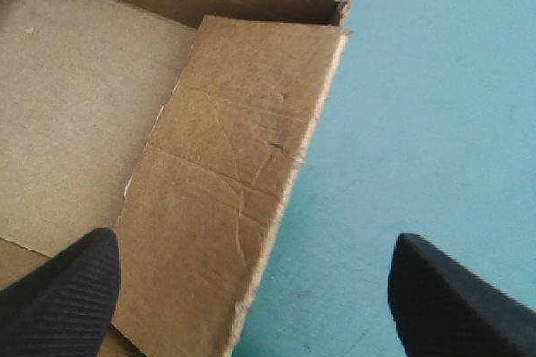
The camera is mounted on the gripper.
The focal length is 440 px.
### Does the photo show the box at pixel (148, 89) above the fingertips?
yes

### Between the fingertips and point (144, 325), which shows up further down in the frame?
point (144, 325)

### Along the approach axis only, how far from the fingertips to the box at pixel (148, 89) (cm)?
17.6

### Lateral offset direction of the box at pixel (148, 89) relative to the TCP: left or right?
left

